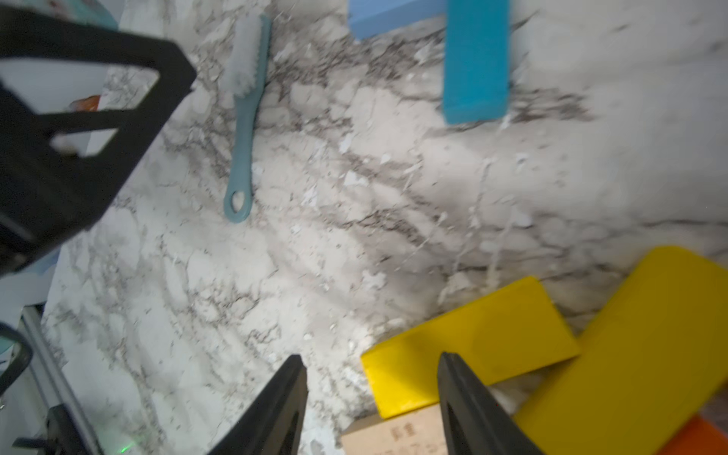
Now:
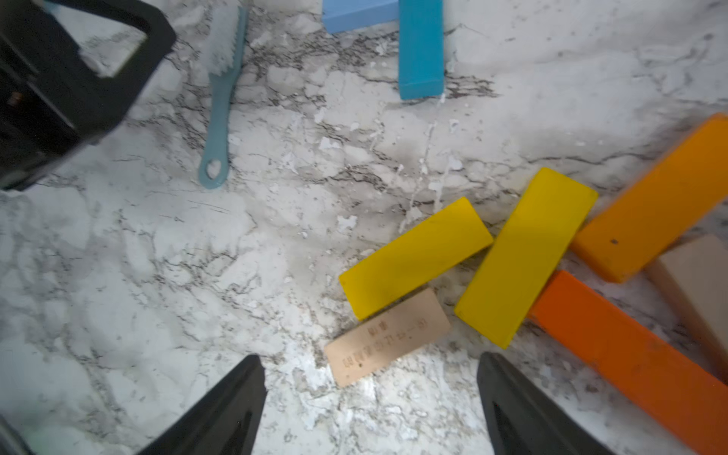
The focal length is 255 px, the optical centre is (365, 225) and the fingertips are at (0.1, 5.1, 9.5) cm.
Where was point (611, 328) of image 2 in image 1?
out of view
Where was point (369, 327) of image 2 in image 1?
[393, 427]
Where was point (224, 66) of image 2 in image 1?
[246, 87]
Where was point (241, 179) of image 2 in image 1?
[263, 215]
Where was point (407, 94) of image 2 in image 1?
[454, 118]
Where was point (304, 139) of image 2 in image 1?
[328, 172]
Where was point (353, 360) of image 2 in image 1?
out of view
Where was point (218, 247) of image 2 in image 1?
[241, 287]
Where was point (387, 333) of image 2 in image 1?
[414, 440]
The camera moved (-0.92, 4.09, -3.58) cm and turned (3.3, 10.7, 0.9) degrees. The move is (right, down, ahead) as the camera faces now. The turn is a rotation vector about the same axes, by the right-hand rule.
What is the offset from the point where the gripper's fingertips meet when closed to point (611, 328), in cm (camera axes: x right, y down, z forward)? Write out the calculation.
In image 1: out of view, so can't triangulate
Estimated depth: about 12.4 cm
Right of the camera: about 12.0 cm
Down from the camera: about 4.7 cm
From the fingertips = (right, down, depth) - fingertips = (12.0, 4.7, 12.4) - (0.1, 5.1, 9.5) = (11.9, -0.4, 2.9) cm
Would closing now pinch that exact spot? no
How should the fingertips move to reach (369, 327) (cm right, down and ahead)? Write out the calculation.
In image 1: (393, 427)
Lens distortion: small
Without the rotation = (393, 427) rotated by (-3.3, -10.7, -0.9) degrees = (349, 451)
Shift in y = 451 - 327 = 124 px
Pixels from centre = 451 - 225 = 226 px
Depth = (focal length * move down - pixels from centre * move ahead) / shift = (255 * 4.09 - 226 * (-3.58)) / 124 = (1042.95 - (-809.08)) / 124 = 1852.03 / 124 = 14.9 cm
Right of the camera: about 0.2 cm
Down from the camera: about 5.5 cm
From the fingertips = (right, down, depth) - fingertips = (0.2, 5.5, 14.9) - (0.1, 5.1, 9.5) = (0.1, 0.4, 5.4) cm
Would closing now pinch that exact spot? no
